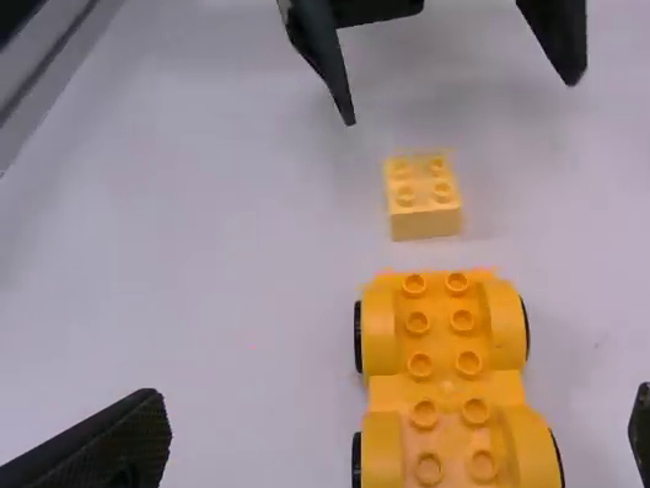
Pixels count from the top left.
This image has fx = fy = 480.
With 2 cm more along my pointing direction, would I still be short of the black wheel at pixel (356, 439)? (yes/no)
Yes
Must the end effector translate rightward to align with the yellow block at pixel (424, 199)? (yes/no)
Yes
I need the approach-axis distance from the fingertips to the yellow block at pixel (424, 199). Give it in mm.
129 mm
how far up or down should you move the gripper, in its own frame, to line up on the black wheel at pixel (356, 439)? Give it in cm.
Down 4.6 cm
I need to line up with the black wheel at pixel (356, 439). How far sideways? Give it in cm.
Left 1.2 cm
